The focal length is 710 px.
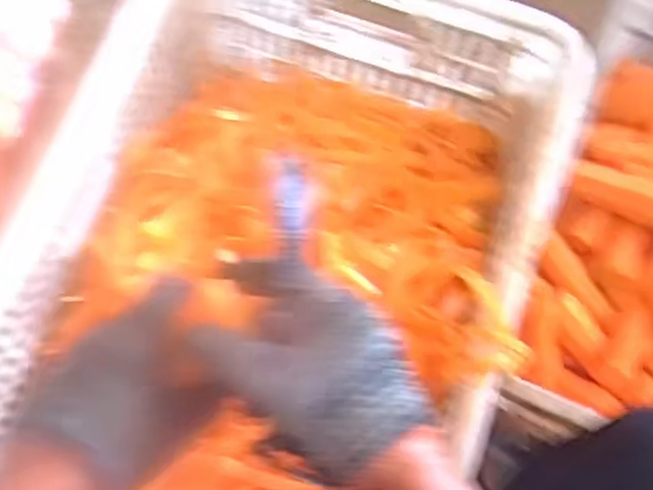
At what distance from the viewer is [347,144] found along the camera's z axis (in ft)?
2.541

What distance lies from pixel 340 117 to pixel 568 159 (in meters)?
0.242

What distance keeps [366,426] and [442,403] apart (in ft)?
0.893

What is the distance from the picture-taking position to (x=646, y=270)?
785mm

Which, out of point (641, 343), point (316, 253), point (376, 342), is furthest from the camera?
point (641, 343)

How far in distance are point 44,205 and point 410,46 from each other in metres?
0.424

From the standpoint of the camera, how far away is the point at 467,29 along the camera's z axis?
0.759 meters

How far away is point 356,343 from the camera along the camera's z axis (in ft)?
1.178

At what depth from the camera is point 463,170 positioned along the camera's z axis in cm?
76.5

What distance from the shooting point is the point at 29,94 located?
2.128 feet

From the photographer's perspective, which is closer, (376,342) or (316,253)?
(376,342)

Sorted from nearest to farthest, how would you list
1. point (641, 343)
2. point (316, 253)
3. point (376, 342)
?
point (376, 342) → point (316, 253) → point (641, 343)

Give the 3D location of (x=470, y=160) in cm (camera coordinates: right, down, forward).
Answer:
(14.7, -8.5, 77.8)

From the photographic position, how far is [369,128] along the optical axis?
78.9cm

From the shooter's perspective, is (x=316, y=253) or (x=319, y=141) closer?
(x=316, y=253)

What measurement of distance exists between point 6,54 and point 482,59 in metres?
0.467

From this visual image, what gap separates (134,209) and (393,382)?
429 millimetres

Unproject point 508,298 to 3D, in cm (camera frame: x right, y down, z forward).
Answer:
(15.5, 4.9, 63.3)

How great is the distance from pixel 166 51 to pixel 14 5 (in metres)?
0.182

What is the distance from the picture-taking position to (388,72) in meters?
0.855

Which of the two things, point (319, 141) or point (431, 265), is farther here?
point (319, 141)

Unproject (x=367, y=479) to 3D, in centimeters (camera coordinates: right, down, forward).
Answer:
(1.9, 11.5, 33.9)

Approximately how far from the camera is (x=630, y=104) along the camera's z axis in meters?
0.970
